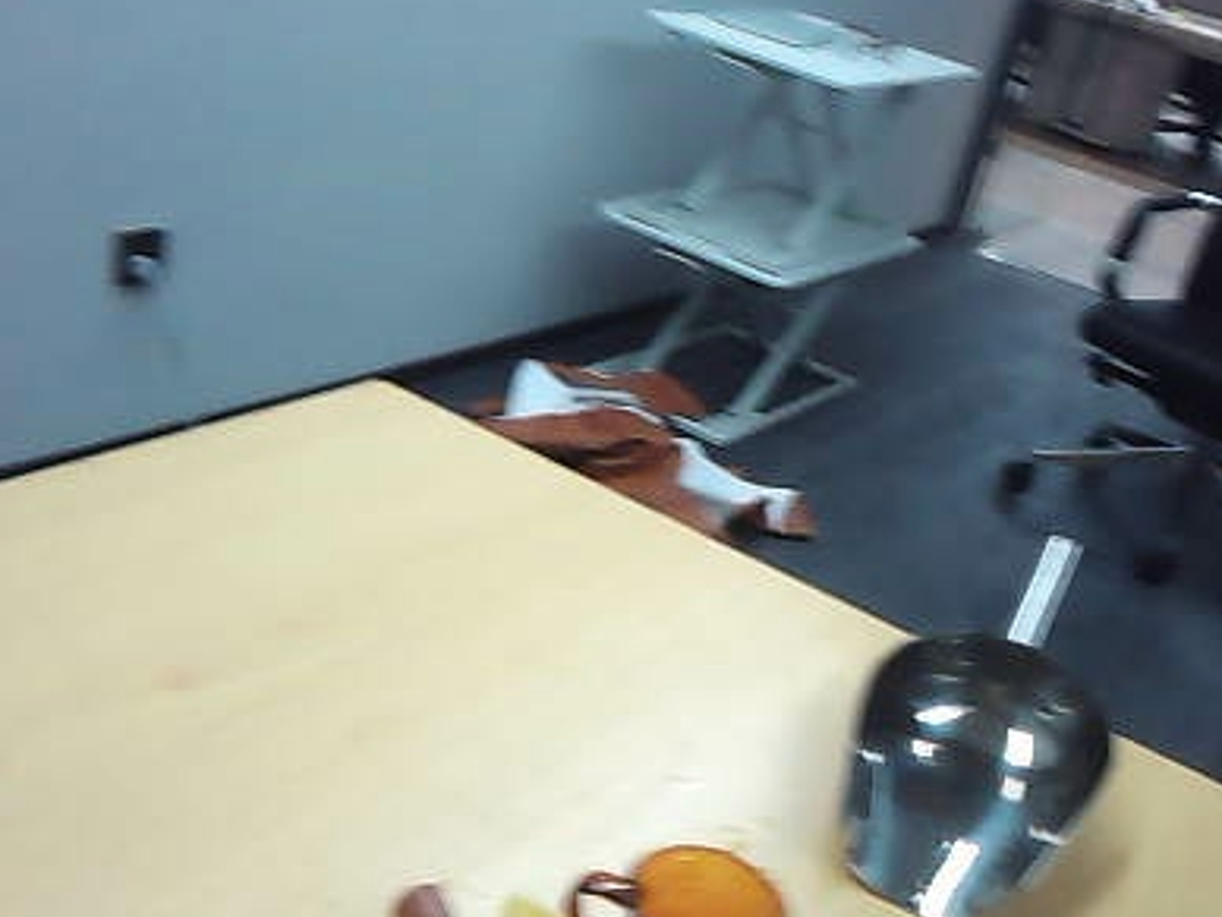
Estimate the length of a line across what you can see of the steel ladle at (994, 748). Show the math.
Physical size ≈ 12.6 cm
Opposite edges: (916, 641), (1063, 842)
Size in pixels = √((1063 − 916)² + (842 − 641)²) = 249 px
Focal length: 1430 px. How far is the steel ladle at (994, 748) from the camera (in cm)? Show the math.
Distance = focal length × physical size / size in pixels = 1430 × 12.6 / 249 = 72.4 cm
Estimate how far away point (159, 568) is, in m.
0.707
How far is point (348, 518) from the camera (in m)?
0.796
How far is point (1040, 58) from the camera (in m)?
4.944
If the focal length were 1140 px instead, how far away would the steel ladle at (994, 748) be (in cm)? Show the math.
Distance = focal length × physical size / size in pixels = 1140 × 12.6 / 249 = 57.7 cm
